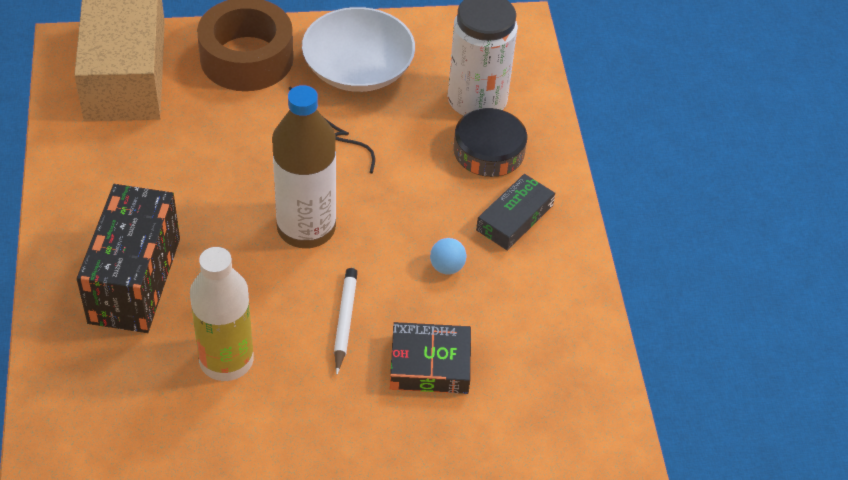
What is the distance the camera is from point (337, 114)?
5.532 feet

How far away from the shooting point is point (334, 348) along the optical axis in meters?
1.464

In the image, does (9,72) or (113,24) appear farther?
(9,72)

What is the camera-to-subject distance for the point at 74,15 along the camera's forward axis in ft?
10.226

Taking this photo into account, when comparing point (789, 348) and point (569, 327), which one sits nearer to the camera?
point (569, 327)

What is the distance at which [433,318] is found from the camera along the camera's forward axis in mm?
1505

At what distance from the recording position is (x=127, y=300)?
1.432 m

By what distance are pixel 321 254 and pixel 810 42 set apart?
1.959m

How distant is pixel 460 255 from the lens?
1.519 meters

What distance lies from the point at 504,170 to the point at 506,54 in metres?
0.134

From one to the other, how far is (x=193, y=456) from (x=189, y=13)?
191.9cm

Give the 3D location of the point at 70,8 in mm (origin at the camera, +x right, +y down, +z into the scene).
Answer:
(-790, -517, 3130)

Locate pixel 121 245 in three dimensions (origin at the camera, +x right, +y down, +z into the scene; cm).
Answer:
(-31.2, 0.6, 144.4)

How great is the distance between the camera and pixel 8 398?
141.8 cm

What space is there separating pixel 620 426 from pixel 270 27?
67.0cm

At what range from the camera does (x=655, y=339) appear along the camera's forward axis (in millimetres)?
2642

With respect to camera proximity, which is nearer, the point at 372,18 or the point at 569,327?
the point at 569,327

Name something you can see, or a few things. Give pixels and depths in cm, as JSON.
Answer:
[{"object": "can", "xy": [490, 142], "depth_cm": 162.2}, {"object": "box", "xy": [120, 59], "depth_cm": 161.7}]
